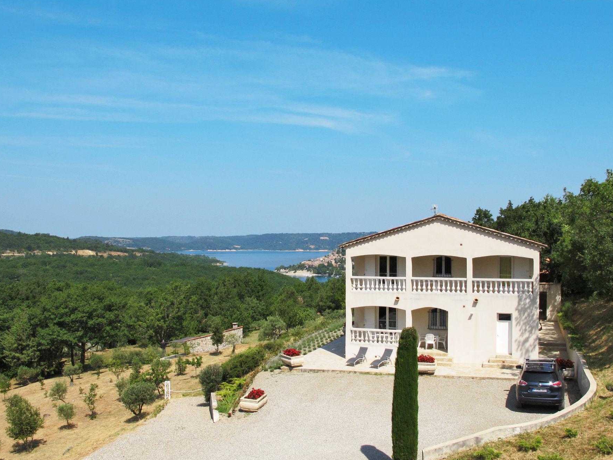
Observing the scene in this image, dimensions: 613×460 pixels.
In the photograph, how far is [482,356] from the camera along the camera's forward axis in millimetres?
20737

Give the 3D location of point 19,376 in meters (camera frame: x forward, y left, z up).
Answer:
(40.12, 22.87, -11.72)

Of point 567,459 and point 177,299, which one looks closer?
point 567,459

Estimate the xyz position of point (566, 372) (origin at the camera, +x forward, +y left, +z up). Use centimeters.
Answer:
(1746, -942, -515)

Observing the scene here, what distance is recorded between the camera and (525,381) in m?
14.8

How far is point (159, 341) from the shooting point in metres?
52.5

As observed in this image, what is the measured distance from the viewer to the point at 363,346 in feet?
72.8

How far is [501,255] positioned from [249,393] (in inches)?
472

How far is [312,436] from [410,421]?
13.1 ft

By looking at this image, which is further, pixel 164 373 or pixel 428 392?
pixel 164 373

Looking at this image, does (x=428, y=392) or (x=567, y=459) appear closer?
(x=567, y=459)

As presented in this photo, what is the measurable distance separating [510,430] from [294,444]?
18.5 feet

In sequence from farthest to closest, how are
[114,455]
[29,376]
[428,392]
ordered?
[29,376]
[428,392]
[114,455]

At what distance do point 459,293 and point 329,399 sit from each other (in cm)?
775

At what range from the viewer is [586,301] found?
3056 cm

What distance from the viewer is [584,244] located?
25.4 metres

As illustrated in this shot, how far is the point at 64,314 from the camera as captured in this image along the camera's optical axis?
47.2 metres

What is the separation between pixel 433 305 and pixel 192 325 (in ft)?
135

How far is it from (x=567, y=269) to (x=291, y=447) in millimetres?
22737

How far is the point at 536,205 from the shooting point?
42.3 metres

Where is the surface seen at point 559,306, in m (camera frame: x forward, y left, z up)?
(31.63, -16.59, -5.02)

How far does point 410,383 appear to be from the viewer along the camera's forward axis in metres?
11.2

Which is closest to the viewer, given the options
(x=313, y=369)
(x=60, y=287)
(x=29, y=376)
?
(x=313, y=369)
